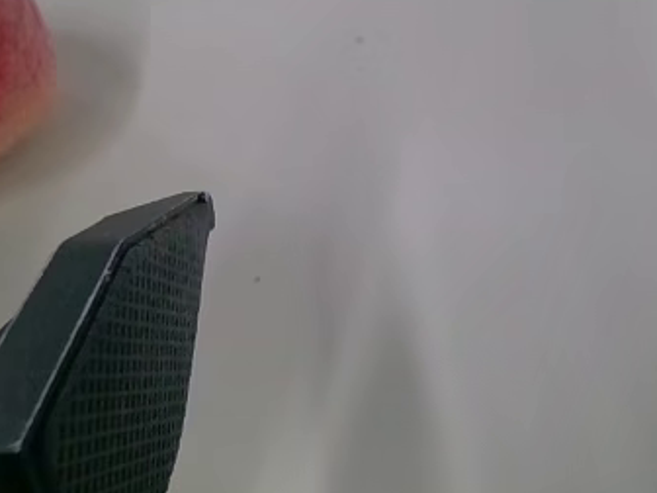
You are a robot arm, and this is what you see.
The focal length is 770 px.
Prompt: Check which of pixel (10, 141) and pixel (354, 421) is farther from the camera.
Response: Pixel (10, 141), by depth.

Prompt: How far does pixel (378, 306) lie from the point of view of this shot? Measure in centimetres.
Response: Pixel (378, 306) sits about 17.3 cm away.

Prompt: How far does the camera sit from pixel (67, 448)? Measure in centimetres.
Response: That's 6.4 cm.

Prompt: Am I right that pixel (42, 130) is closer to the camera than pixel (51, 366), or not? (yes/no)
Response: no

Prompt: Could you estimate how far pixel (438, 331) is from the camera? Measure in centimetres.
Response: I'd estimate 17.1 cm.

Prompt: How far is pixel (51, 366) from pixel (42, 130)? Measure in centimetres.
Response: Close to 14.5 cm.

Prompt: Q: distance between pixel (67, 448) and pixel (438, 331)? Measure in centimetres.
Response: roughly 11.6 cm

